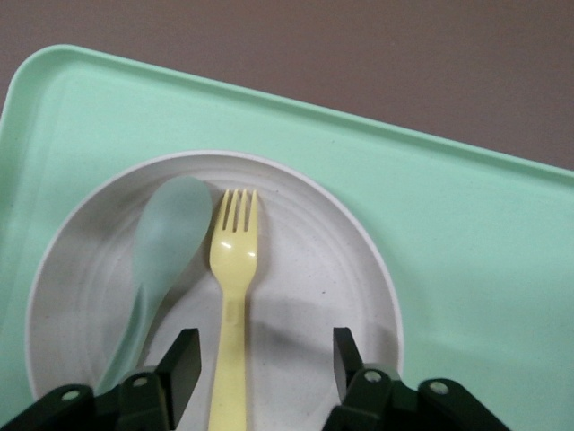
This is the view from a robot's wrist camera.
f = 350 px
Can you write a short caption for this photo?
A robot gripper hovers over a plate holding two utensils on a tray.
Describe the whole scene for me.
A mint-green tray sits on a brownish surface, with a round, pale grey plate on it. A yellow fork and a grey-green spoon lie side by side on the plate. Two black gripper fingers reach in from the bottom of the view.
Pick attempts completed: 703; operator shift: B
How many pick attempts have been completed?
703 pick attempts have been completed.
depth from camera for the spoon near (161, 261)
0.180 m.
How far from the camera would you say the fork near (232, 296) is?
0.192 m.
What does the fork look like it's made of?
It looks like it's made of plastic.
